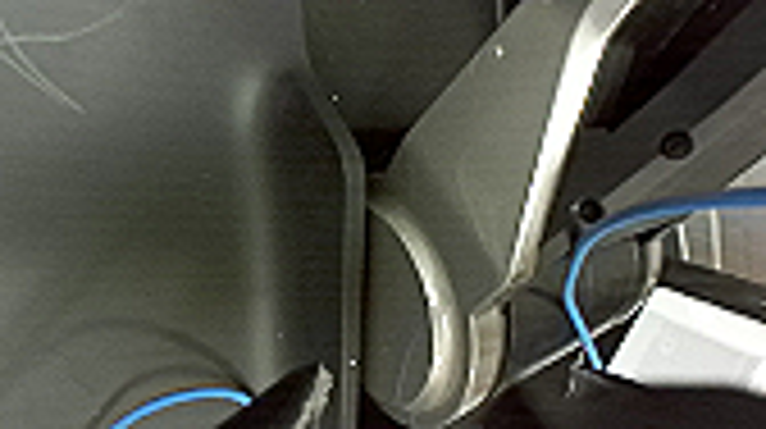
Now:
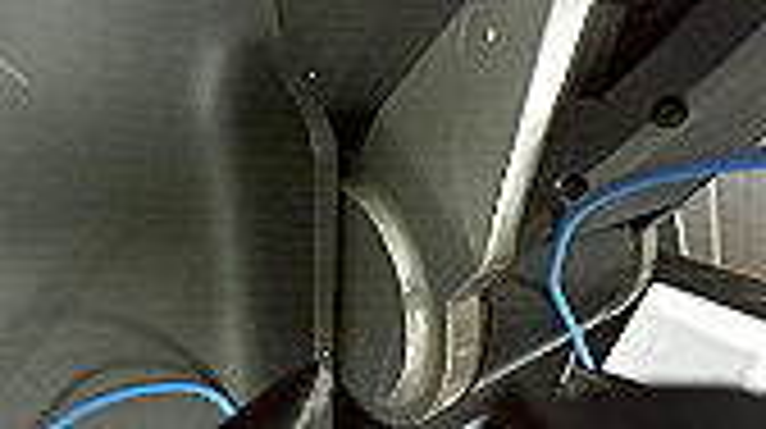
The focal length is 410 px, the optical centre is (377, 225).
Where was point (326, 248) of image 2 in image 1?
[353, 262]
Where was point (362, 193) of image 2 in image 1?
[389, 211]
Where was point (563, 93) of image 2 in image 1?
[579, 124]
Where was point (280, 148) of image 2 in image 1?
[311, 168]
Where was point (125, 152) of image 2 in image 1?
[168, 173]
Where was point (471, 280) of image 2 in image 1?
[494, 295]
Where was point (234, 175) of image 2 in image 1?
[267, 193]
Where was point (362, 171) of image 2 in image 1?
[389, 191]
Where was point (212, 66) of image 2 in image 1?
[247, 91]
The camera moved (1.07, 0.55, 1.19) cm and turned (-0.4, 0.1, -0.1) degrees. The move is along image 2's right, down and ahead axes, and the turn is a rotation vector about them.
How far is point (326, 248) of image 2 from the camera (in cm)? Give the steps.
In image 1: (353, 262)
Lens distortion: small
Corrected for the turn = (353, 262) rotated by (0.4, -0.1, 0.1) degrees = (352, 259)
Parallax in x = 352 - 326 = 26 px
Pixels from centre = 352 - 377 = -25 px
Depth = (focal length · move right - pixels from centre · move ahead) / parallax = (410 · 1.07 - (-25) · 1.19) / 26 = (438.7 - (-29.75)) / 26 = 468.45 / 26 = 18.0 cm
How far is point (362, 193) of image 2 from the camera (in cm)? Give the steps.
In image 1: (389, 211)
Lens distortion: small
Corrected for the turn = (389, 211) rotated by (0.4, -0.1, 0.1) degrees = (388, 208)
Parallax in x = 388 - 362 = 26 px
Pixels from centre = 388 - 377 = 11 px
Depth = (focal length · move right - pixels from centre · move ahead) / parallax = (410 · 1.07 - 11 · 1.19) / 26 = (438.7 - 13.09) / 26 = 425.61 / 26 = 16.4 cm
